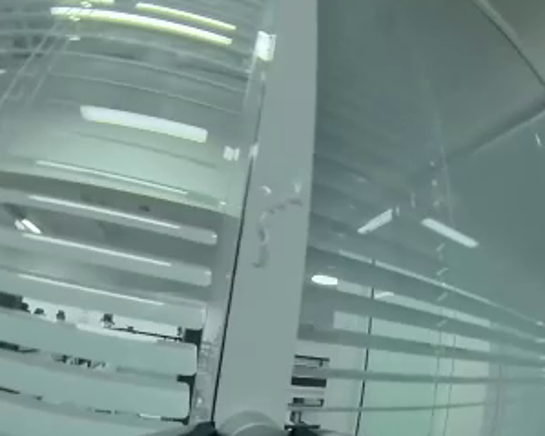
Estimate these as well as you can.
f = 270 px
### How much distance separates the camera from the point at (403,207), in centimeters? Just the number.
22.0

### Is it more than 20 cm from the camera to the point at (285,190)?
no

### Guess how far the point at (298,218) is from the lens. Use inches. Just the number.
5.5

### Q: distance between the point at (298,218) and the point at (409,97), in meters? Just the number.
0.242

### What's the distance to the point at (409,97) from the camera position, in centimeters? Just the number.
28.8

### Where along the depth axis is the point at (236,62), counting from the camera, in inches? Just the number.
7.6

